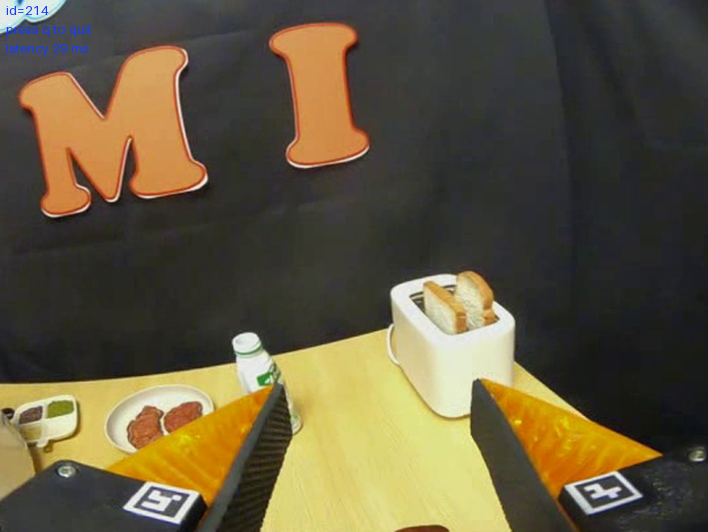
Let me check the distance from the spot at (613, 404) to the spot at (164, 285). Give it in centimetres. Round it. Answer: ~107 centimetres
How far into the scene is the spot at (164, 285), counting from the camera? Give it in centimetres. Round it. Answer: ~81 centimetres
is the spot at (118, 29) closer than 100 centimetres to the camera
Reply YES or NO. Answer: YES
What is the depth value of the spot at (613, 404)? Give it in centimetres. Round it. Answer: ~85 centimetres
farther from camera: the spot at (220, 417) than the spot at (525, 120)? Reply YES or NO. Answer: NO
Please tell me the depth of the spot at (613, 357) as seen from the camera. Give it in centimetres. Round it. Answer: ~84 centimetres
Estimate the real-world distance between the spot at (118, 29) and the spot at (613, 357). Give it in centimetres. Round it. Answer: ~132 centimetres
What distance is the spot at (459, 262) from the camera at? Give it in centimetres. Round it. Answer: ~93 centimetres
